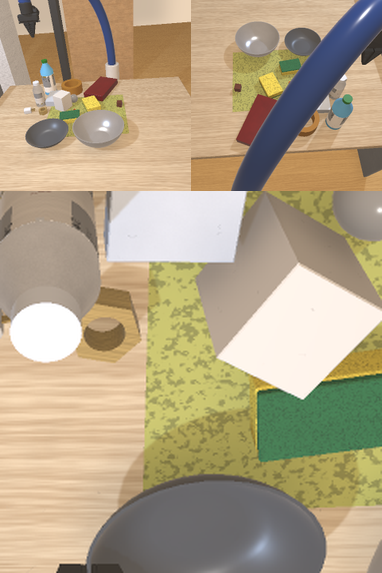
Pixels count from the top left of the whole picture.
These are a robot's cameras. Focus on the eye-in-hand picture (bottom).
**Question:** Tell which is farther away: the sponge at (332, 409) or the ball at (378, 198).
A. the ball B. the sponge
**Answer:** B

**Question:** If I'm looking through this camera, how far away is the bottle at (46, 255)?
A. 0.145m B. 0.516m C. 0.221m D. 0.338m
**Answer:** D

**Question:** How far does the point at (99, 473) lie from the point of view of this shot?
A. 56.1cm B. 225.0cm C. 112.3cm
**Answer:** A

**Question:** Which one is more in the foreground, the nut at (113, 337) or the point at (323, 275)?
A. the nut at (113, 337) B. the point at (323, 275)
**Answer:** B

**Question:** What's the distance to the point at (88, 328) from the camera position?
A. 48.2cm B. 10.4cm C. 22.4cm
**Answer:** A

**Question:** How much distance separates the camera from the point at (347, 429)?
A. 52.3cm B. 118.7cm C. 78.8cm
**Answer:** A

